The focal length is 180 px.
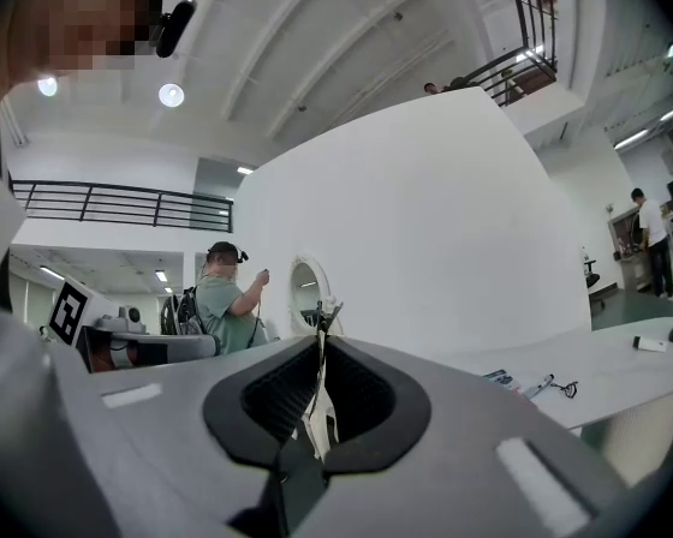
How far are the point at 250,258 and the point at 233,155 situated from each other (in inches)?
128.45

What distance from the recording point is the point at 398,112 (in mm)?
888

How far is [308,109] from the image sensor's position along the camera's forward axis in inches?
148.83

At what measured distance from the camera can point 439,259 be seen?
82.9cm

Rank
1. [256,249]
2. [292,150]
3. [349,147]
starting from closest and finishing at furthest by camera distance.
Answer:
[349,147]
[292,150]
[256,249]

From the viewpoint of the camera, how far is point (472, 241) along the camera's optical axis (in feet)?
2.337

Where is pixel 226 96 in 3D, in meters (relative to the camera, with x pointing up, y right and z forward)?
(4.292, -2.737, 2.907)

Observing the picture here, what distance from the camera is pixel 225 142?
3.568 m

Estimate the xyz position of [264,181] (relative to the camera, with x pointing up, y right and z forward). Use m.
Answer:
(1.211, -0.997, 2.243)

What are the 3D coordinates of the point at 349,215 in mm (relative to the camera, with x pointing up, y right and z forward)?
(371, 90, 1221)

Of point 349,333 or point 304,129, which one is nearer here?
point 349,333

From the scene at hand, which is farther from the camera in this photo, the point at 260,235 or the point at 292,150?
the point at 260,235

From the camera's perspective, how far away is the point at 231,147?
12.040ft

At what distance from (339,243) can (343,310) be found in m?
0.484

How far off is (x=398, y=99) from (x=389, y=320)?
5.740 m

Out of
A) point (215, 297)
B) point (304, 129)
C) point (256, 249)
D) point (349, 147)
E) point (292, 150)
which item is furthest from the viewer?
point (304, 129)

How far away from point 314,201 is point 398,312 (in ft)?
3.633

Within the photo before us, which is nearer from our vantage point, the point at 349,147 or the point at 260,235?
the point at 349,147

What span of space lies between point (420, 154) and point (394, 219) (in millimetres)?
397

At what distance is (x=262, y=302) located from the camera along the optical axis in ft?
7.304

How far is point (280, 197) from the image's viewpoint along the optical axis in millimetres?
1910

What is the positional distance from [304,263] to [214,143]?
4581 millimetres

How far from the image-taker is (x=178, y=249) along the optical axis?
2557 millimetres
